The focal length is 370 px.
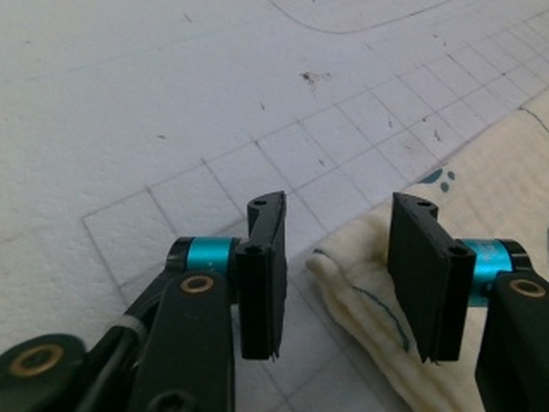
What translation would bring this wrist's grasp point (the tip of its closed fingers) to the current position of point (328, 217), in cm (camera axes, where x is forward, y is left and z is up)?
(0.9, 0.0, 0.4)

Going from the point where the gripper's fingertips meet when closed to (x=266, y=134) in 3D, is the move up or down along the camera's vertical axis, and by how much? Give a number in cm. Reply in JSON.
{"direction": "up", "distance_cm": 3.3}

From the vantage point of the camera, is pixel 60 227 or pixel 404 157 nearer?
pixel 60 227

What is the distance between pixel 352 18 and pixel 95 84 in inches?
4.88

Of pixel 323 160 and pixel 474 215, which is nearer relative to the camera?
pixel 474 215

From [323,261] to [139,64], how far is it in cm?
10.5

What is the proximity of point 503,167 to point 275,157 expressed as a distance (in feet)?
0.268

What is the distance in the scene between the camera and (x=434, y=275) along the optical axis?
0.227ft

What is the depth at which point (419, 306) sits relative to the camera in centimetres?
7.6

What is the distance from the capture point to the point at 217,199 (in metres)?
0.119

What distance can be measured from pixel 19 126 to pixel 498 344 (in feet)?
0.461

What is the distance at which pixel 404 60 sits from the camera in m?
0.172

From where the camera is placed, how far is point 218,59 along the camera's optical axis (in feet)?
0.497

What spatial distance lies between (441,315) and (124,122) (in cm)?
11.2

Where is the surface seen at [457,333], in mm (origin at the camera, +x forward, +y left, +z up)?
(68, -35, -24)

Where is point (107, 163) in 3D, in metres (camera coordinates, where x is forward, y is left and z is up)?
(0.119, 0.051, 0.013)

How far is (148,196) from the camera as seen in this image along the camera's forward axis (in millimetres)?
116

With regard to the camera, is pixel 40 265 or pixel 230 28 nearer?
pixel 40 265

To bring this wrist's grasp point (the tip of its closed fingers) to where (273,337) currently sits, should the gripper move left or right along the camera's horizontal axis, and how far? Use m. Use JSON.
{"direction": "left", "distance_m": 0.018}

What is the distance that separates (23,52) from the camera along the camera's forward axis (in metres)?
0.137

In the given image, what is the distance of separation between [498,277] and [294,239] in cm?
6.1

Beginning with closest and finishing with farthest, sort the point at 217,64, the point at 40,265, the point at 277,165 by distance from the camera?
the point at 40,265
the point at 277,165
the point at 217,64

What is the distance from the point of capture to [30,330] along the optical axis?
9.3 cm

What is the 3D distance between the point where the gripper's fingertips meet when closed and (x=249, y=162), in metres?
0.038

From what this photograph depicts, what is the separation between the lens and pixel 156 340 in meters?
0.056

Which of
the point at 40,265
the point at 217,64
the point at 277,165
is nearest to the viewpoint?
the point at 40,265

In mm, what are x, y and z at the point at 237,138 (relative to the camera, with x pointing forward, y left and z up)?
(132, 13, 24)
